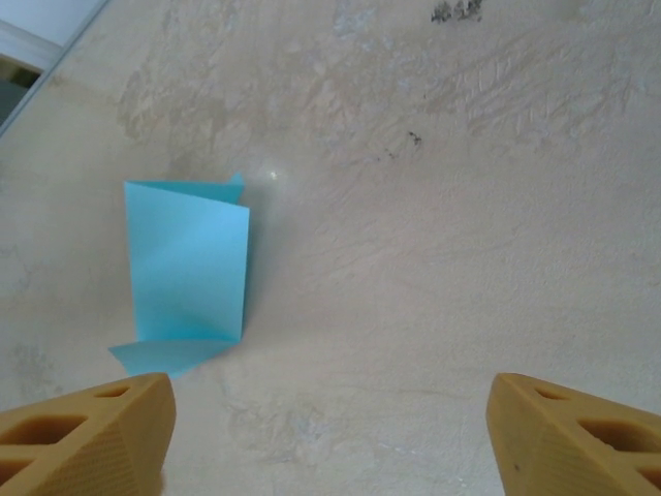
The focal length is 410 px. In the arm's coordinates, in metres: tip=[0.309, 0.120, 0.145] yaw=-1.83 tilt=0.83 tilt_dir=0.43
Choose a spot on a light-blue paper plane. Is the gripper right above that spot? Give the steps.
Light-blue paper plane: at (187, 226)
Where the gripper would land: (485, 343)
Error right in the image ~ -0.179 m
Error up in the image ~ 0.071 m
Image right, in the arm's axes = (cos(yaw), sin(yaw)) = (cos(-1.83), sin(-1.83)) = (-0.256, -0.967)
Image up, in the arm's axes = (-sin(yaw), cos(yaw)) = (0.967, -0.256)
Move = error right * image right + error up * image up = -0.179 * (-0.256, -0.967) + 0.071 * (0.967, -0.256) = (0.114, 0.155) m
Target = tip + move = (0.309, 0.120) + (0.114, 0.155) = (0.423, 0.275) m
Distance to move = sqrt(0.114**2 + 0.155**2) = 0.192 m
Lined up (within 0.02 m)? 0.192 >= 0.02, so no
